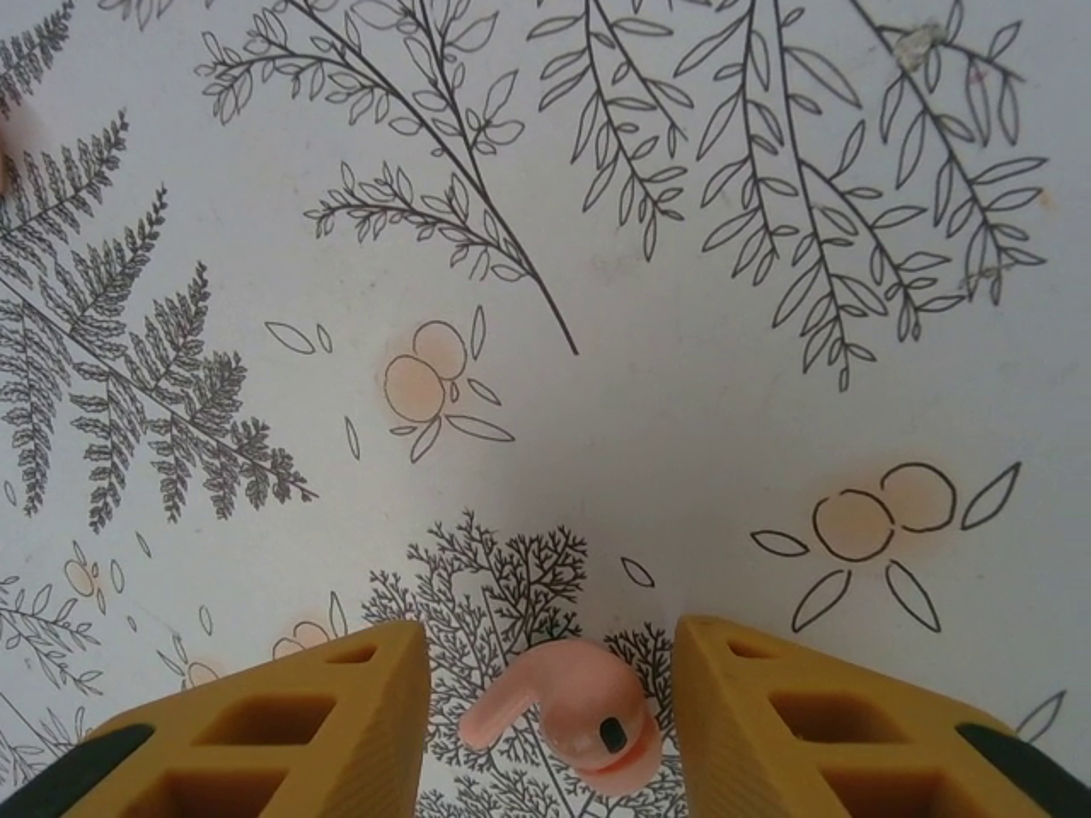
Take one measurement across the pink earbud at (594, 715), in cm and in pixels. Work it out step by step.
Actual span: about 2.6 cm
Edges: (492, 681), (659, 738)
Span in pixels = sqrt((659 - 492)^2 + (738 - 681)^2) = 176 px
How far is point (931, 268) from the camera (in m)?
0.07
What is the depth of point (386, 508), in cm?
10.5
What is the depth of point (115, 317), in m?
0.11
